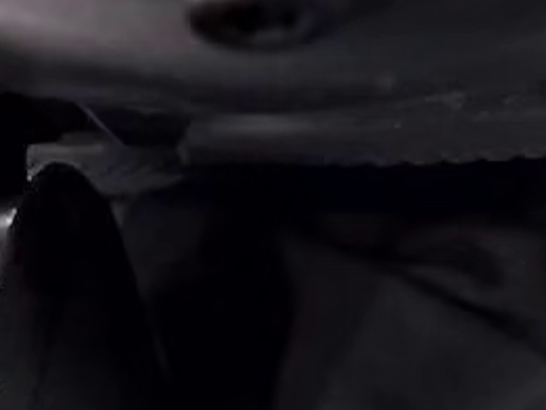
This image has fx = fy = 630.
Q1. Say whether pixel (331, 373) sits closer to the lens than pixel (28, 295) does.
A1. No.

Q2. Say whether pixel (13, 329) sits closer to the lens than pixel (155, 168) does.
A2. Yes.

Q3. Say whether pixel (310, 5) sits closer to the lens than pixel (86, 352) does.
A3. Yes.

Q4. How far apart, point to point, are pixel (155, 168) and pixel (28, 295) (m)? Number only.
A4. 0.035

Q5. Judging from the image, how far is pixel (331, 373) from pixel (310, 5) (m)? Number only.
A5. 0.074

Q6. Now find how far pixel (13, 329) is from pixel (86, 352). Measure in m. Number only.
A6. 0.014

